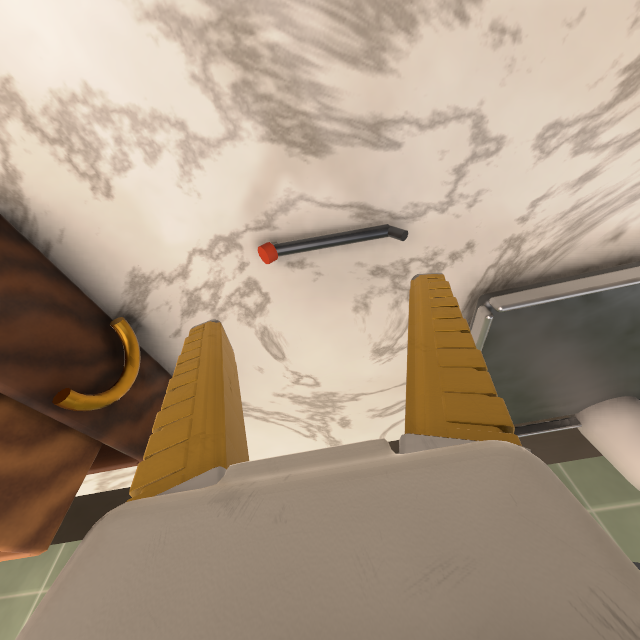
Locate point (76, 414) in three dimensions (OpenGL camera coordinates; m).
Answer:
(-0.215, -0.084, -0.225)

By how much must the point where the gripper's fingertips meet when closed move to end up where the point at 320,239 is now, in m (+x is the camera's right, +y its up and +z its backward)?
(0.002, 0.071, -0.063)

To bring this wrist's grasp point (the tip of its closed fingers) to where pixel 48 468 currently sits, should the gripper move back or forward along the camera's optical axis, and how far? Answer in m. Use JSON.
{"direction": "forward", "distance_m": 0.037}

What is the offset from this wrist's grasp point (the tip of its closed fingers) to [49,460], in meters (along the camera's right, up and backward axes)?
(-0.219, -0.117, -0.038)

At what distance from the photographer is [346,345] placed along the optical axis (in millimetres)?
351

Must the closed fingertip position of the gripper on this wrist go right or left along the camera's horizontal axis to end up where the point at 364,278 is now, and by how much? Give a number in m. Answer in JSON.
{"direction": "right", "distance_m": 0.051}

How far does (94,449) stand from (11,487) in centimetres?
6.1

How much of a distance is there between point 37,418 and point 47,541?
0.093m

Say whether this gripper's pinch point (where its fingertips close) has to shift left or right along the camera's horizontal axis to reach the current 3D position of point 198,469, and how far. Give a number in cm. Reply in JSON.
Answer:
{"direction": "left", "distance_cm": 2.9}

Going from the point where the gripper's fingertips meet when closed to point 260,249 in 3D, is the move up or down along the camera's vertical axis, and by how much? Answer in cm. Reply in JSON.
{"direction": "up", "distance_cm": 6.2}

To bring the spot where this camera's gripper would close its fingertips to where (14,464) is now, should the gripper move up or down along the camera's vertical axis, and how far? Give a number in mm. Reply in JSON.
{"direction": "down", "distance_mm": 108}

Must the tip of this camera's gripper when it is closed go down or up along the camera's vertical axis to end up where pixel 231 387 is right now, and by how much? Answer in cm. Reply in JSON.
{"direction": "down", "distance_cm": 3.3}

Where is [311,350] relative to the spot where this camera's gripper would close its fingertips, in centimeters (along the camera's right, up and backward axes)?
(-1.0, -4.5, -18.3)

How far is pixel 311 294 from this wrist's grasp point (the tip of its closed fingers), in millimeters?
121

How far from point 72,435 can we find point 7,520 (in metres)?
0.062

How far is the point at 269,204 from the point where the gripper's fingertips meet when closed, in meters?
0.116

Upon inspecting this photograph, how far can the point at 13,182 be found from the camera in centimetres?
19.1

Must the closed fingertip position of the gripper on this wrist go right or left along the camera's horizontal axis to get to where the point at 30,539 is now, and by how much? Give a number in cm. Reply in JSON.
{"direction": "left", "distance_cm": 21.0}

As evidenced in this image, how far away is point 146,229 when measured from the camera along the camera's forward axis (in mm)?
223

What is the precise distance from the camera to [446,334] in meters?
0.092
